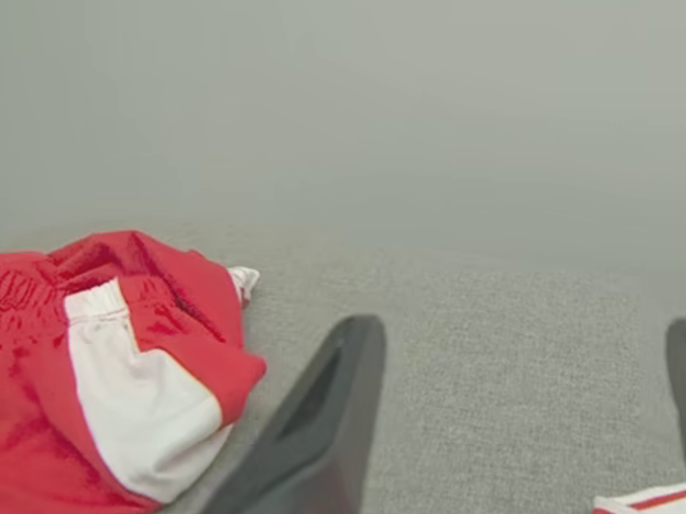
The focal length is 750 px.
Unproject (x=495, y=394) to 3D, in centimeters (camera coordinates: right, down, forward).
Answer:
(6.3, 5.8, 30.4)

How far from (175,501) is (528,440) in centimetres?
12.5

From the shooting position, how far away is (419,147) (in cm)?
73.0

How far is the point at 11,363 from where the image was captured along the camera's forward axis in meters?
0.30

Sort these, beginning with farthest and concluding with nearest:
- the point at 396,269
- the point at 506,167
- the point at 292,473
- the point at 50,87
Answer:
the point at 50,87 > the point at 506,167 > the point at 396,269 > the point at 292,473

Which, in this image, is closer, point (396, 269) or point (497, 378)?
point (497, 378)

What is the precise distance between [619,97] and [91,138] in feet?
1.78

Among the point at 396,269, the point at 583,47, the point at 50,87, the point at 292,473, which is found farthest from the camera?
the point at 50,87

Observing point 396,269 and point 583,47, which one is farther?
point 583,47

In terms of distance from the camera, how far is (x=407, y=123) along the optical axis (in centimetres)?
72.6

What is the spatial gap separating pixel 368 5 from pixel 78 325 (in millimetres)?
469

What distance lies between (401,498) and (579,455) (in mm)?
69

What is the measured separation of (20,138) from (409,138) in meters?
0.42

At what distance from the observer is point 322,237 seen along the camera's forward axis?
477 millimetres

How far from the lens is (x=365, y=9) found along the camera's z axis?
0.69m

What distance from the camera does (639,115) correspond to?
636 mm

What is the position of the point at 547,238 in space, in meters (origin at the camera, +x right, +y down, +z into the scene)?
(0.200, -0.018, 0.719)

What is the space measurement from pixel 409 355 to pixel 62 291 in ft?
0.47

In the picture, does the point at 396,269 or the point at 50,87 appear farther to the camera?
the point at 50,87

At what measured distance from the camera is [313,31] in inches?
28.44

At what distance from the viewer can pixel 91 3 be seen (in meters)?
0.80

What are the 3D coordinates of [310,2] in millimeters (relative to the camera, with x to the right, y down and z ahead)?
(-25, -230, 713)

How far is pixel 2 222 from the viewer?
3.137 ft
